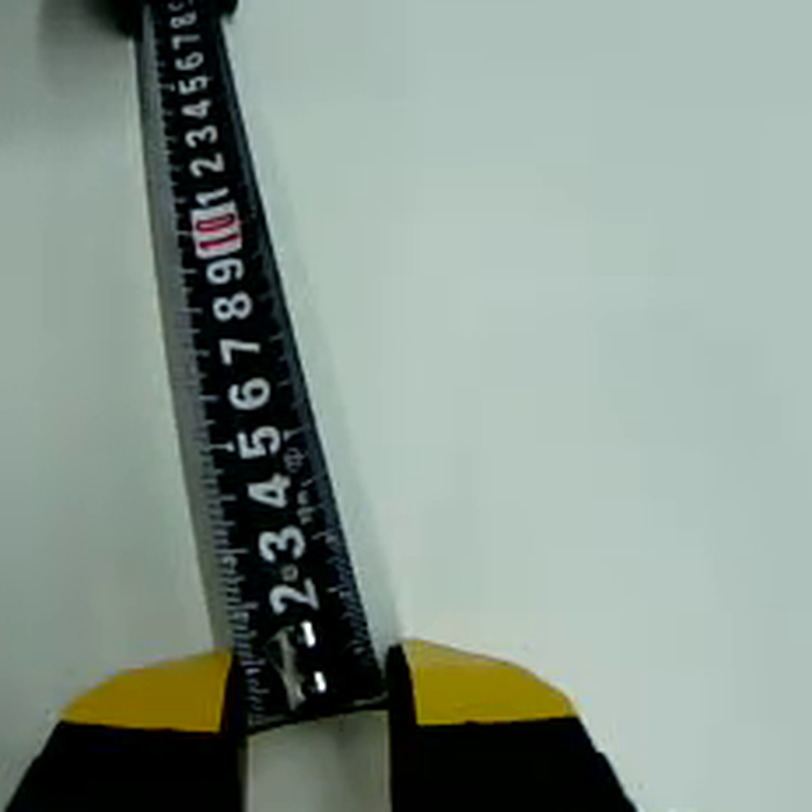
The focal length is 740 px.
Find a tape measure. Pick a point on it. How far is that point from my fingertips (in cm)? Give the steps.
Where the fingertips would meet: pixel (347, 640), depth ~ 12.5 cm
Tape measure: pixel (278, 554), depth ~ 12.6 cm
Ahead = object depth - fingertip depth = 12.6 - 12.5 = 0.1 cm
Right of the fingertips ~ -1.2 cm
Down from the fingertips ~ -1.7 cm
Distance = sqrt(ahead**2 + right**2 + down**2) = sqrt(0.1**2 + (-1.2)**2 + (-1.7)**2) = 2.1 cm
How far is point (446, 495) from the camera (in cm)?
14.4
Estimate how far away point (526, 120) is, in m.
0.194
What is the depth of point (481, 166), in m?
0.186
